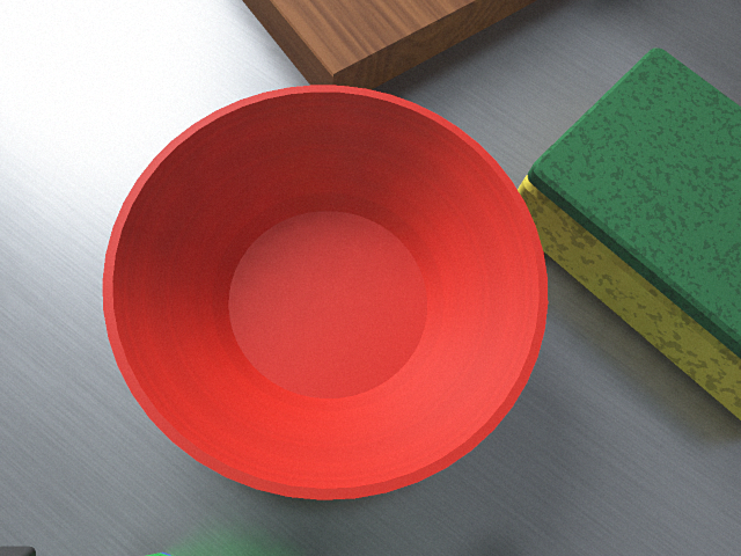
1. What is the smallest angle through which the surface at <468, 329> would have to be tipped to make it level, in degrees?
45
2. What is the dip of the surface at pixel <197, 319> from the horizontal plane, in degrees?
45
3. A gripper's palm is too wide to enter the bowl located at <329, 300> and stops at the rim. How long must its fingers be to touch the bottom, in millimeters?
22
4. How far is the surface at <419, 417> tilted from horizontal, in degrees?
46
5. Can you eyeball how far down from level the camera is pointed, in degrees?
68
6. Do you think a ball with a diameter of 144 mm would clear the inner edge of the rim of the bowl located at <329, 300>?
no
